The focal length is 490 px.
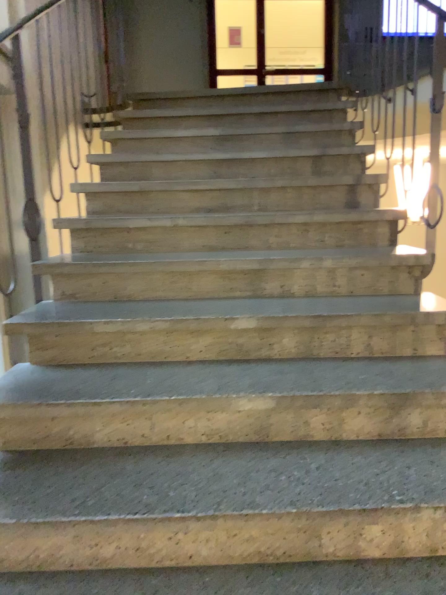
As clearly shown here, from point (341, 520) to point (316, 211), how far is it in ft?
5.13

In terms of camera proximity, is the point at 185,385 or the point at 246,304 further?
the point at 246,304

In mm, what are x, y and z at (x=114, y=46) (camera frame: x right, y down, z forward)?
(-833, -1881, 3783)

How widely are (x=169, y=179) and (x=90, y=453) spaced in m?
1.58

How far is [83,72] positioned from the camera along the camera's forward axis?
109 inches

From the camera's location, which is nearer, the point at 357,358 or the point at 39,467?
the point at 39,467

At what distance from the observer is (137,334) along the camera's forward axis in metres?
1.74

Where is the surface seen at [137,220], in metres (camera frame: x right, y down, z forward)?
(-0.41, -0.34, 2.39)

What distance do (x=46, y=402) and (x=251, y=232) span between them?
125 cm

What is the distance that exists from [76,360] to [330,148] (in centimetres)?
189

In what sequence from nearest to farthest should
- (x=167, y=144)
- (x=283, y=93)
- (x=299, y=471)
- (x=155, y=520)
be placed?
(x=155, y=520) < (x=299, y=471) < (x=167, y=144) < (x=283, y=93)

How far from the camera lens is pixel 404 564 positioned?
122 cm

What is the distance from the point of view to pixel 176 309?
1.85 metres

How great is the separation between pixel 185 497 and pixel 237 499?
13cm

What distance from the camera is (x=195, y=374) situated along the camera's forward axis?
160 cm

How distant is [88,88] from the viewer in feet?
9.23

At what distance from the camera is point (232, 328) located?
5.75ft

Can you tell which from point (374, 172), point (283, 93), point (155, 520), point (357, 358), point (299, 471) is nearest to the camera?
point (155, 520)

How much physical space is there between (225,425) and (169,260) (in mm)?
804

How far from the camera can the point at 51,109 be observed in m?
2.99

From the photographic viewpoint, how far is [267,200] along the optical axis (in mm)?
2488

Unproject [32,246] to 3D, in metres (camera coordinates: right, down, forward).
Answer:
(-1.08, -0.25, 2.81)
